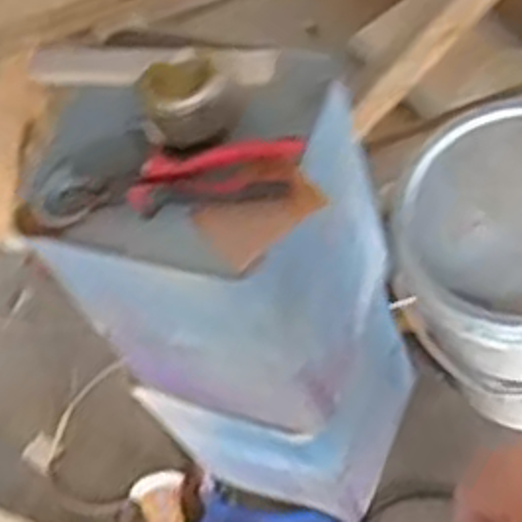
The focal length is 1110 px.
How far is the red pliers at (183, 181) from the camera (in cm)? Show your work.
Opposite edges: (39, 202), (300, 156)
Physical span across the view: about 22.3 cm
Apparent span = sqrt((300 - 39)^2 + (202 - 156)^2) = 265 px
Depth = focal length * physical span / apparent span = 1110 * 22.3 / 265 = 93.4 cm
